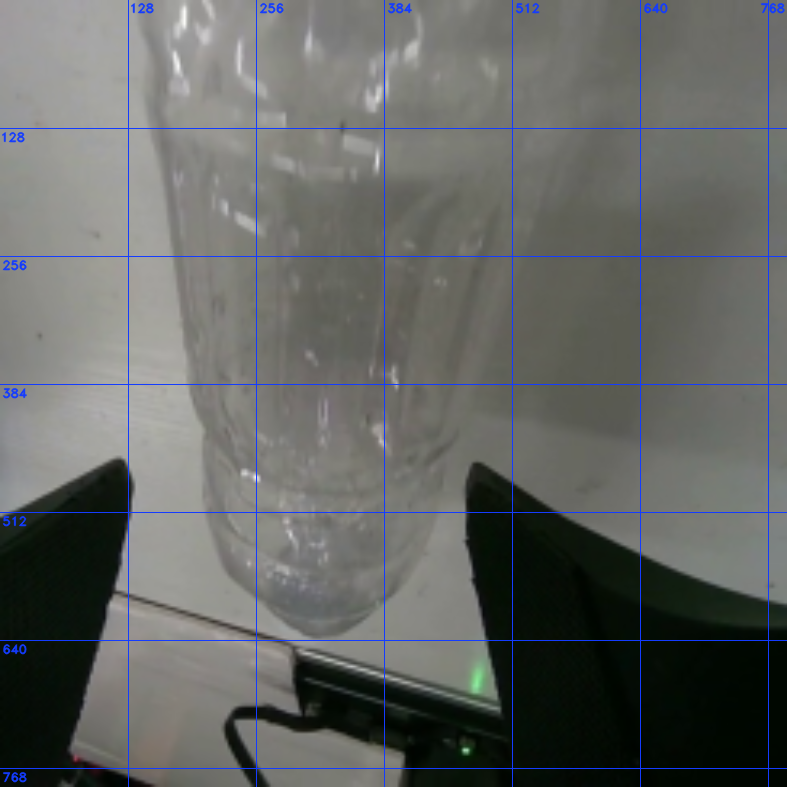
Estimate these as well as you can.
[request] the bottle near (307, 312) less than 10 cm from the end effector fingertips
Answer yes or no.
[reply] Yes.
